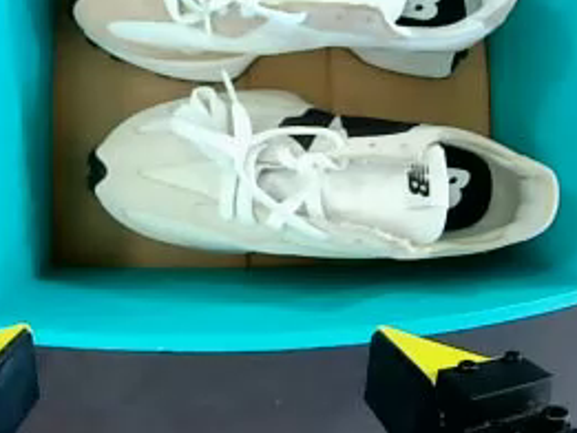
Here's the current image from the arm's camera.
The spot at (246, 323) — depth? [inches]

8.7 inches

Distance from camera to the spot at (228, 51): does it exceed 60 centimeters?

nope

